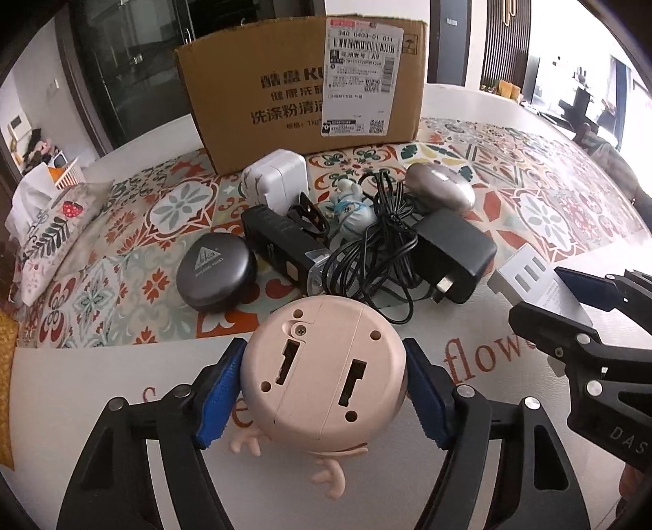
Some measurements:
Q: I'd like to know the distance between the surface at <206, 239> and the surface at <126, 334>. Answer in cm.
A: 10.0
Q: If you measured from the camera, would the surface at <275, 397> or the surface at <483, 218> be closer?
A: surface at <275, 397>
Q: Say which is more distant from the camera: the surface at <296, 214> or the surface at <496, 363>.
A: surface at <296, 214>
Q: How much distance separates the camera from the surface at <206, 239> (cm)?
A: 15.1
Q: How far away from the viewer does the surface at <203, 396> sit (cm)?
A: 7.0
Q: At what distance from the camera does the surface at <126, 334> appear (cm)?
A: 14.4
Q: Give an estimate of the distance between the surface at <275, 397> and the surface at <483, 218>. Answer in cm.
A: 20.7
